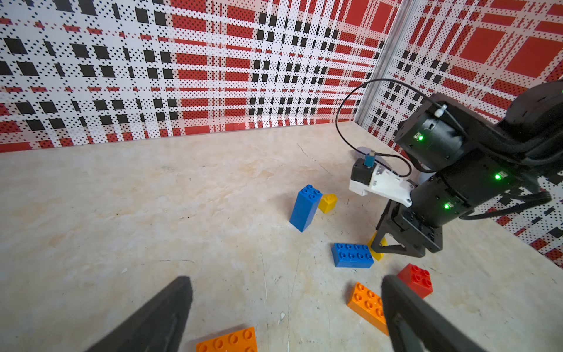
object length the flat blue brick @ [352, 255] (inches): 2.7
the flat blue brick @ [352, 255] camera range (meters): 0.332
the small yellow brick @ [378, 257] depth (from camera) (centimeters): 35.5
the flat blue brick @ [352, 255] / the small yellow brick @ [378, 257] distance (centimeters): 6.1
